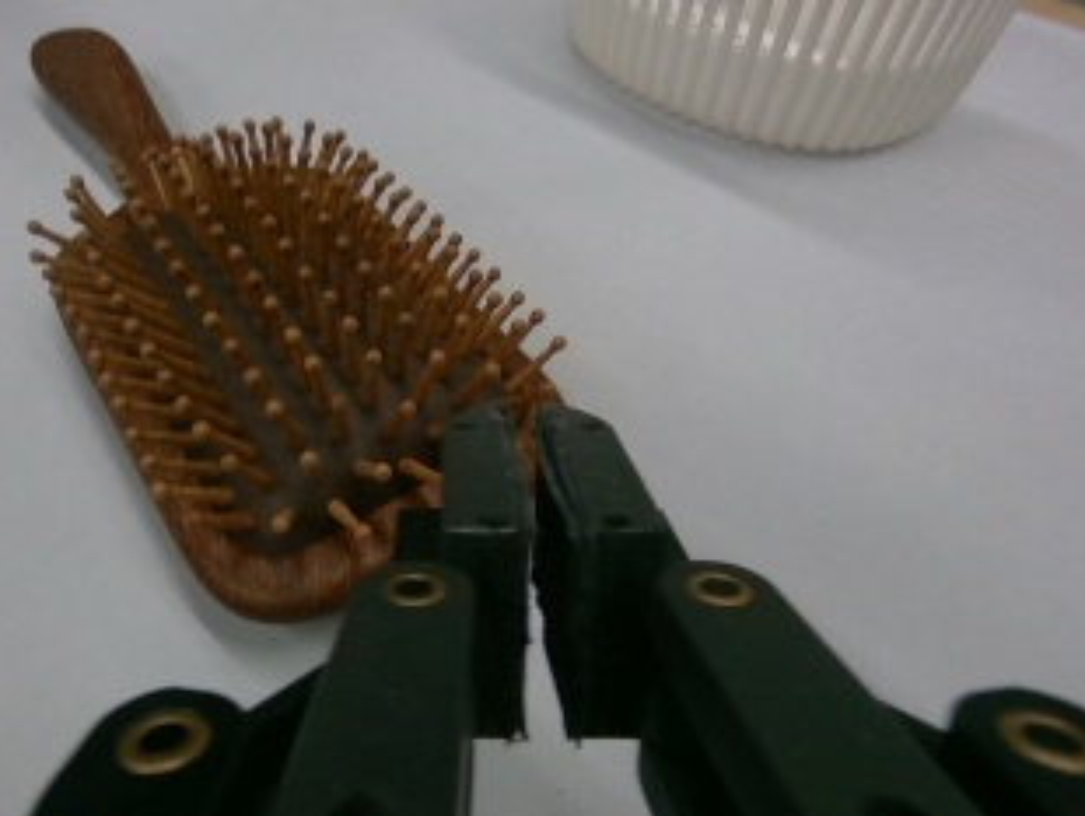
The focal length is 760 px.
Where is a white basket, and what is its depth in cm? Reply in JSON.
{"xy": [806, 75], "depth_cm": 22.9}
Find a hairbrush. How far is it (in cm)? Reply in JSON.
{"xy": [292, 323], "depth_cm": 16.3}
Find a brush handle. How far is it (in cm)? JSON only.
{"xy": [85, 68], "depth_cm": 24.6}
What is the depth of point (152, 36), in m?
0.29
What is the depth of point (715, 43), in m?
0.24
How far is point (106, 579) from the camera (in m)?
0.15
